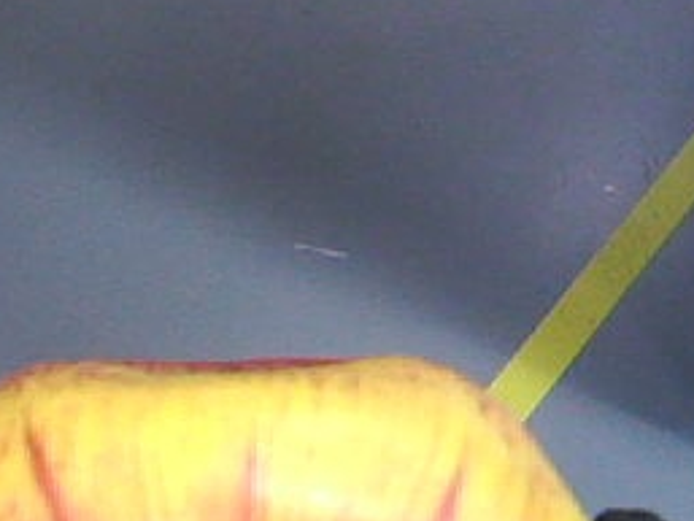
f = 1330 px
closer to viewer the spot at (382, 454) vs the spot at (646, 33): the spot at (382, 454)
the spot at (87, 282) depth: 1.65 m
lens-to-spot at (155, 117) distance: 1.85 m
distant one of the spot at (255, 55), the spot at (635, 203): the spot at (255, 55)
the spot at (606, 303) camera depth: 1.48 m
3D distance between the spot at (635, 203) and the spot at (87, 282): 0.67 m
